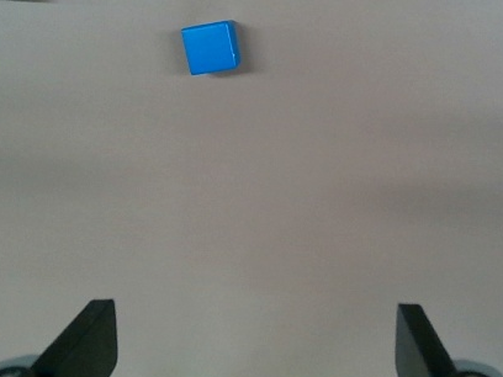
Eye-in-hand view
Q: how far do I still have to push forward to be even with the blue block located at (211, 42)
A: 34.5 cm
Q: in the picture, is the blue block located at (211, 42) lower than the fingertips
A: no
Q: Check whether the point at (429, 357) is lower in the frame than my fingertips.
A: yes
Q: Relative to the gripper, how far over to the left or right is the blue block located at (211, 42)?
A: 7.0 cm left
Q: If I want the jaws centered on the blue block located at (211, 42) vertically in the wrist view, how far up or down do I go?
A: 12.1 cm up
